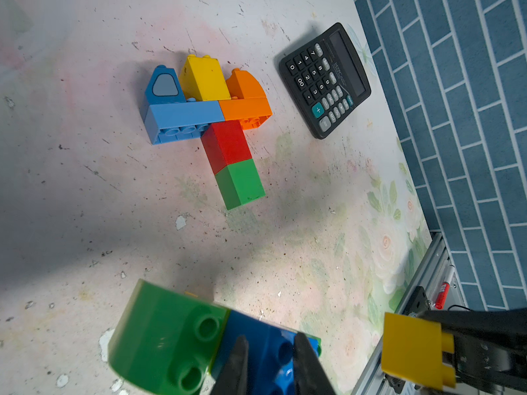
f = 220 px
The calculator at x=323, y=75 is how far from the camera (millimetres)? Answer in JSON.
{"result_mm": 338}
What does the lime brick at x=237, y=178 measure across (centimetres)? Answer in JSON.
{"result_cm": 4.2}
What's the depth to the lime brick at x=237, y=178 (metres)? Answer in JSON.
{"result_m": 0.214}
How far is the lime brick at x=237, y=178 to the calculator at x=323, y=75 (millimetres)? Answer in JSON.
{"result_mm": 235}
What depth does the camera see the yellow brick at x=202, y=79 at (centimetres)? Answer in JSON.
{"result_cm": 20.5}
